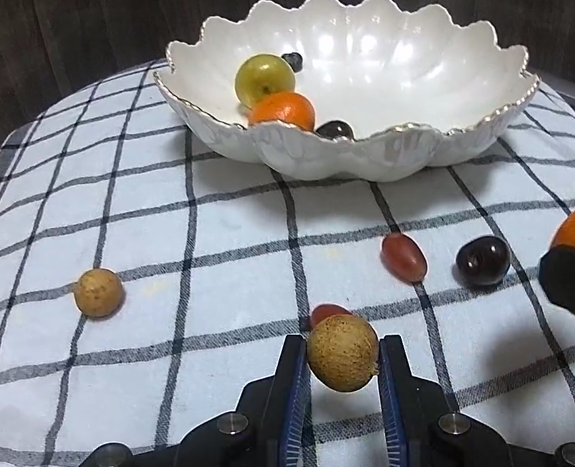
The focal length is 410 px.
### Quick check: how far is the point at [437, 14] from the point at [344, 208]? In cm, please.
Straight-line distance, the point at [437, 14] to the point at [344, 208]: 24.9 centimetres.

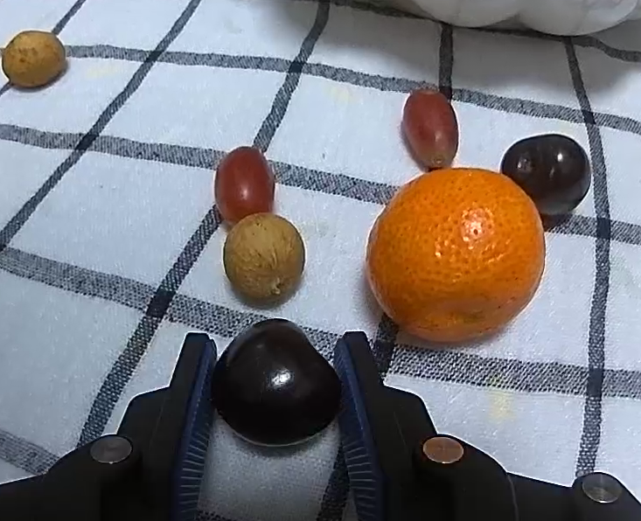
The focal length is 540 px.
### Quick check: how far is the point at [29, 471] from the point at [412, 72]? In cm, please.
Straight-line distance, the point at [29, 471] to the point at [412, 72]: 19.1 centimetres.

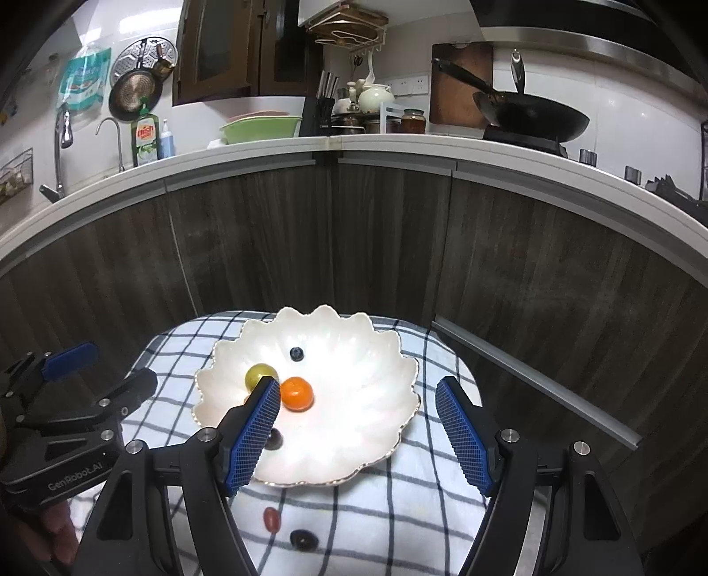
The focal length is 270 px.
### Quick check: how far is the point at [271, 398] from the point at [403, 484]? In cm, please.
Straight-line distance, the point at [271, 398] to the point at [403, 484]: 23.6 centimetres.

